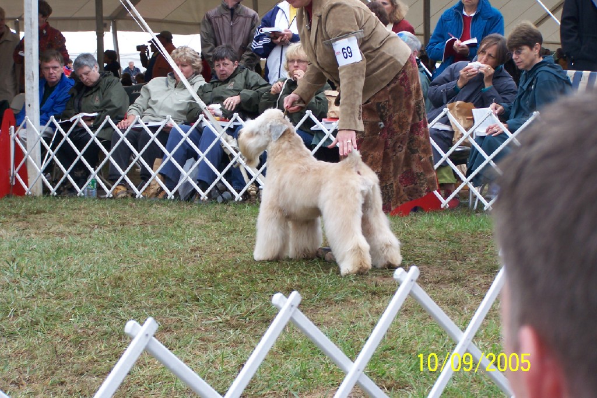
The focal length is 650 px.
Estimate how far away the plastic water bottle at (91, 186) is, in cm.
713.7
